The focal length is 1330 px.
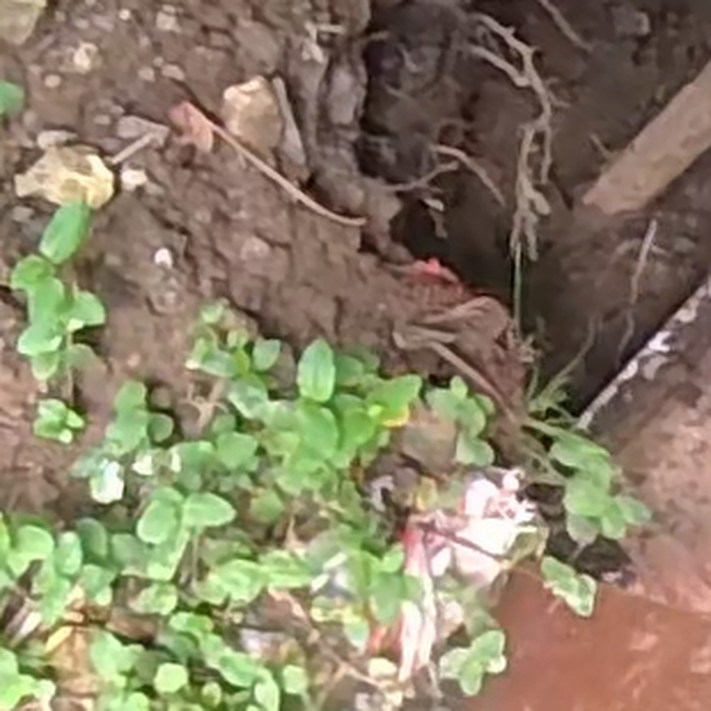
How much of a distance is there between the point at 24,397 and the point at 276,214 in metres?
0.23

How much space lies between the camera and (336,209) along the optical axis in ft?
3.50

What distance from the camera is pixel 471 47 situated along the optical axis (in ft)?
4.31

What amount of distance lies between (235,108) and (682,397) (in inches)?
25.44

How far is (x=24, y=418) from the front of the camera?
96.5 cm

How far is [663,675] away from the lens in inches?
38.07

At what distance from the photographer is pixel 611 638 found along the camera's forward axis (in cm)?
106.6

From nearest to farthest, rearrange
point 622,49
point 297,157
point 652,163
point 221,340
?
point 221,340 < point 297,157 < point 652,163 < point 622,49

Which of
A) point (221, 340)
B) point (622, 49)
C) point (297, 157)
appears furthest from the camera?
point (622, 49)

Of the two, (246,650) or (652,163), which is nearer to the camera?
(246,650)

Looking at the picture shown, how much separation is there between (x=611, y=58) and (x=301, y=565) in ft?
3.34

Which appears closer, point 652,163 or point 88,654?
point 88,654

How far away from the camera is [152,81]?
97.8 centimetres

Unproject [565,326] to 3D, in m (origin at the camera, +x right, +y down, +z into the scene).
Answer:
(0.268, -0.037, 1.684)

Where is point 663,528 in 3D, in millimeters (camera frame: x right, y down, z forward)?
(313, 176, 1337)

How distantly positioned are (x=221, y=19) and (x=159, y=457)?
1.135 ft

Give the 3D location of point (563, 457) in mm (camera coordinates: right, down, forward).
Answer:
(164, 81, 1041)

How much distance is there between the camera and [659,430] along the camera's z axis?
55.15 inches

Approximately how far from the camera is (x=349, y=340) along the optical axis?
1.03 meters

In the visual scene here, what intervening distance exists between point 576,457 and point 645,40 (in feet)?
2.71

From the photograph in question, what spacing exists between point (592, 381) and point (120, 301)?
0.82 metres

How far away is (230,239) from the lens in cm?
98.0

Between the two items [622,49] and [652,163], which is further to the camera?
[622,49]
